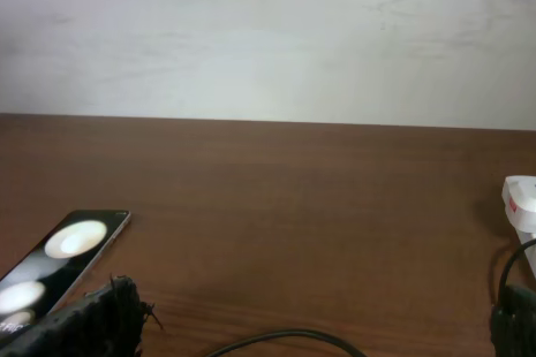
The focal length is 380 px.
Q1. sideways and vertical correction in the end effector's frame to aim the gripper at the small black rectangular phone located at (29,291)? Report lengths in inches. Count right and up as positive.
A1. (-10.1, -6.6)

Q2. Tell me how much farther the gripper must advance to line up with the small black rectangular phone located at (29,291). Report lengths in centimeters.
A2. 17.4

